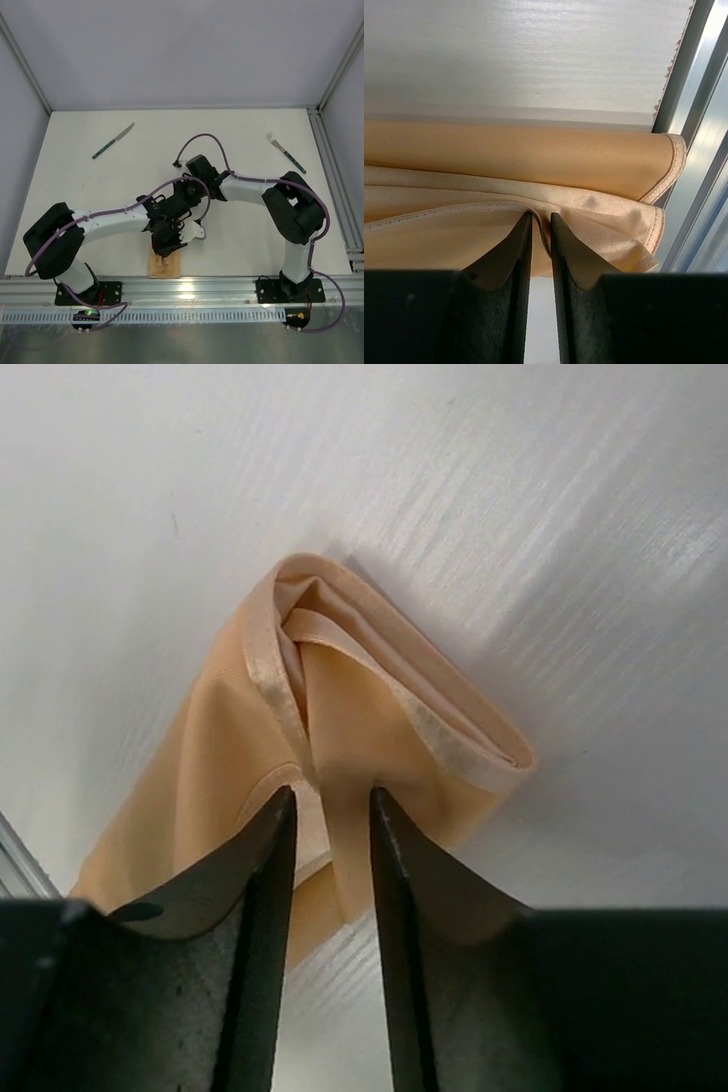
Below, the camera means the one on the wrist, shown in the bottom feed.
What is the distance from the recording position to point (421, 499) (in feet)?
0.46

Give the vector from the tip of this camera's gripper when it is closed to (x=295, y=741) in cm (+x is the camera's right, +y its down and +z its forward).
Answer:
(-0.8, -1.5, -0.6)

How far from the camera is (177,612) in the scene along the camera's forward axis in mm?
196

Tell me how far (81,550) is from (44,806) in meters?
0.14

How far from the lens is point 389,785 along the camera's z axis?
0.14m

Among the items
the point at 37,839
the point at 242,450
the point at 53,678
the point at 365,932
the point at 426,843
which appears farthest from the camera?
the point at 37,839

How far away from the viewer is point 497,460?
0.418 feet

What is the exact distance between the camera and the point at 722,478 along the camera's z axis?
0.353 ft

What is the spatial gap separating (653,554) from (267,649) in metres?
0.08

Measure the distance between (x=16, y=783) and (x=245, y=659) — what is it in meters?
0.22

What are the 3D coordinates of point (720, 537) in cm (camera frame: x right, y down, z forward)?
(6.5, -3.5, 11.0)

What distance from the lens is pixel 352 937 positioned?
0.19 m

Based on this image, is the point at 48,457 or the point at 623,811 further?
the point at 48,457

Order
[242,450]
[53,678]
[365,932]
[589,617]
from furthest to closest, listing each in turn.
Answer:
[53,678] → [365,932] → [242,450] → [589,617]

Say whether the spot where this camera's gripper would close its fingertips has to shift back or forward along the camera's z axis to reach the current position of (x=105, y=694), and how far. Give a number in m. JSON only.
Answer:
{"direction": "forward", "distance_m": 0.083}

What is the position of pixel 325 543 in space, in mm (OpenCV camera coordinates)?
(-10, -49, 156)

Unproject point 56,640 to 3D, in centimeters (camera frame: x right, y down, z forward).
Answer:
(-12.8, -3.6, 24.1)

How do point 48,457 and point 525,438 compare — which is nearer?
point 525,438

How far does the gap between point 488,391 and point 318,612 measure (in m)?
0.06

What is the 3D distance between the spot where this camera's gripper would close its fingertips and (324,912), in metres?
0.04

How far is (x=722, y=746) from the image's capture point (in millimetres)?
120

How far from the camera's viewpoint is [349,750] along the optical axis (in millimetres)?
139

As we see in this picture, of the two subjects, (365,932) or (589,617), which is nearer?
(589,617)

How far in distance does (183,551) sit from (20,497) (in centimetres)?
9.4

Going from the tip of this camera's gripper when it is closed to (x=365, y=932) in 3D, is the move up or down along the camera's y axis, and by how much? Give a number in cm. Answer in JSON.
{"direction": "down", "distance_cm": 4.7}

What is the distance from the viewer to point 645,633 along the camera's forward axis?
122 mm

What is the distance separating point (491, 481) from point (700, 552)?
45 mm
